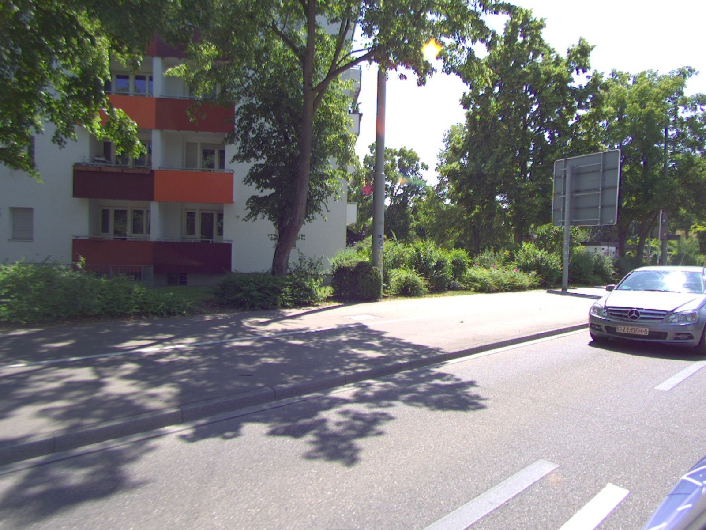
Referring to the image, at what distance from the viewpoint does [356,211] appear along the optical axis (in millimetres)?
26840

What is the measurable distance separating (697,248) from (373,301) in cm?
4689

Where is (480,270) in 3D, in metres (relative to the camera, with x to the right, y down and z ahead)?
(5.08, 0.23, 17.55)

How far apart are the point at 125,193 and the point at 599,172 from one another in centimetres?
1925

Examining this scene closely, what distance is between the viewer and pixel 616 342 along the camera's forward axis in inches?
316

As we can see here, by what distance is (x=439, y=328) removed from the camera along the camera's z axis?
28.1ft

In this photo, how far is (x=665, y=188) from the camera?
1098 inches

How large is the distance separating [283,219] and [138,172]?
8.13 meters

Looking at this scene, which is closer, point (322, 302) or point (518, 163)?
point (322, 302)

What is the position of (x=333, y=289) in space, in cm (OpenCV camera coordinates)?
(-60, 72, 1310)

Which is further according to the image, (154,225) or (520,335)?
(154,225)

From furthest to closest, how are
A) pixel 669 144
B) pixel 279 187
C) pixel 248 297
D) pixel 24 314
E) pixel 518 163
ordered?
pixel 669 144, pixel 518 163, pixel 279 187, pixel 248 297, pixel 24 314

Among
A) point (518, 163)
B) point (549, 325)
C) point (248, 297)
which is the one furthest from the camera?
point (518, 163)

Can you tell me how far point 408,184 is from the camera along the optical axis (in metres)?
49.8

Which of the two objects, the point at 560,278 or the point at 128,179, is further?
the point at 560,278

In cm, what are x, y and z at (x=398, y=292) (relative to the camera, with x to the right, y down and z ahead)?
(154, 88, 1487)

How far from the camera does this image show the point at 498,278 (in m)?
16.9

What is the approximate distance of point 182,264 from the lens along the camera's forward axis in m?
16.7

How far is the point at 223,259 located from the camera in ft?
55.5

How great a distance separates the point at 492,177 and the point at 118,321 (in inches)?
995

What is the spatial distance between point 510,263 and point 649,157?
64.9 feet

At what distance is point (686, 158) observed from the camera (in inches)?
1115

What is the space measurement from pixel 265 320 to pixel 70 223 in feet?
40.8
